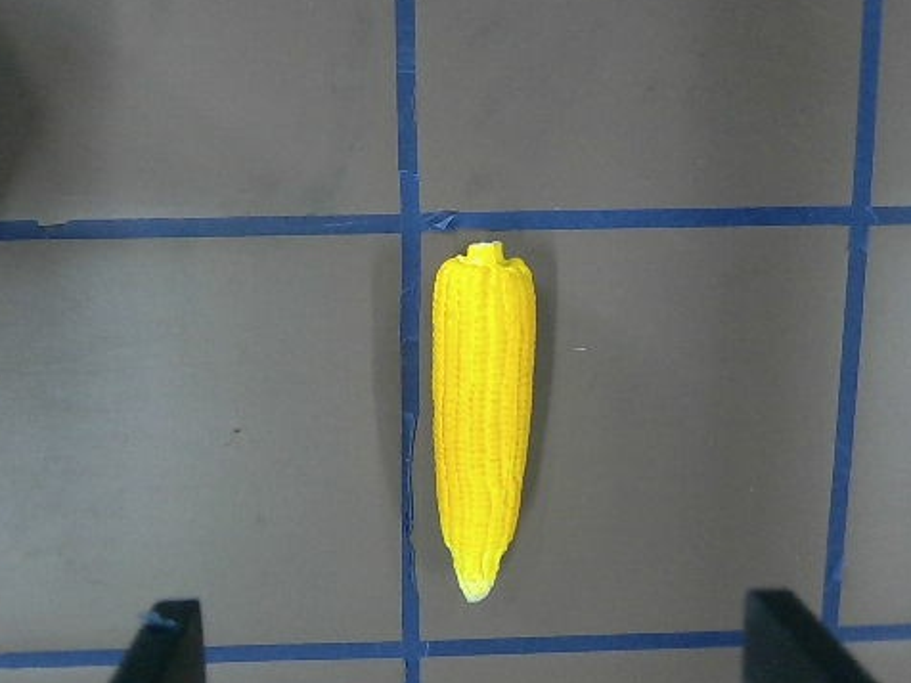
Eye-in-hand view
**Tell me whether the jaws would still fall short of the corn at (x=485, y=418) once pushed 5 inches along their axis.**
Yes

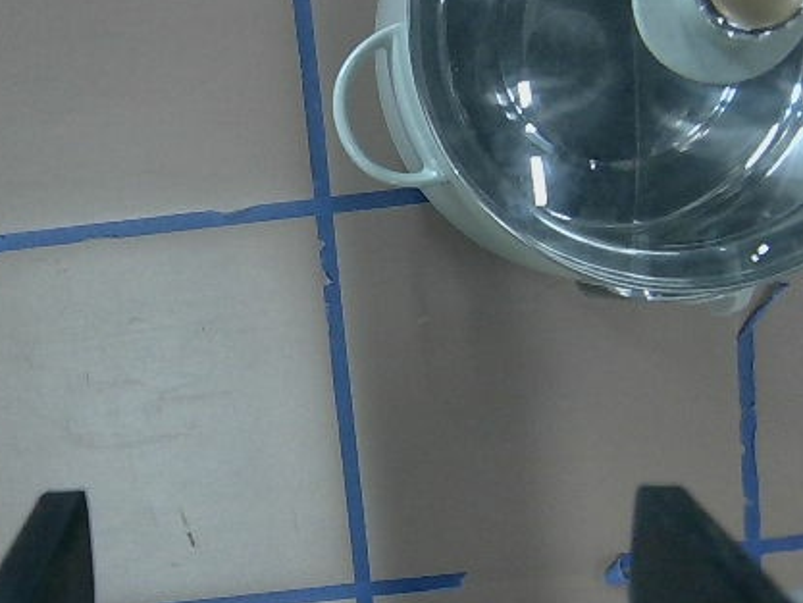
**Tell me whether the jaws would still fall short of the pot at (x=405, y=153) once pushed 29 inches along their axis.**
No

